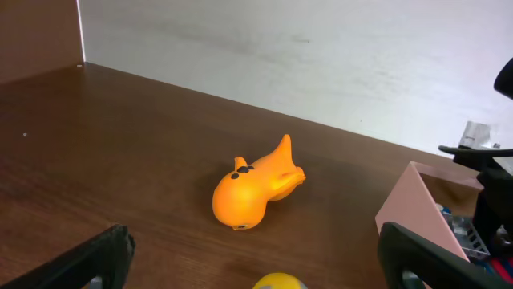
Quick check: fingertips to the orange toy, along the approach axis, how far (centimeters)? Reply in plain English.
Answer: I'd say 17.8cm.
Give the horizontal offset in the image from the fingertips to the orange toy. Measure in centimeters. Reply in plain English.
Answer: Just about 0.4cm to the right.
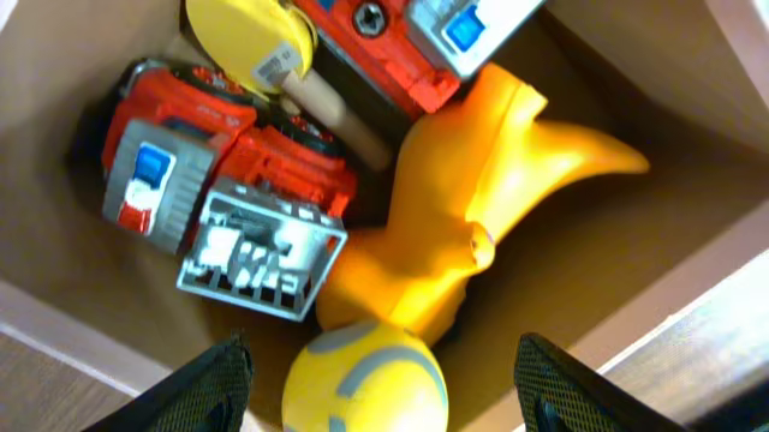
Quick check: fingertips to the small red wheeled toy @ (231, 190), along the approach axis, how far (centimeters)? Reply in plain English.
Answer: I'd say 3.8cm.
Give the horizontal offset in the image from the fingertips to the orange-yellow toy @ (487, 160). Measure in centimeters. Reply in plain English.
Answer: Just about 3.7cm to the right.
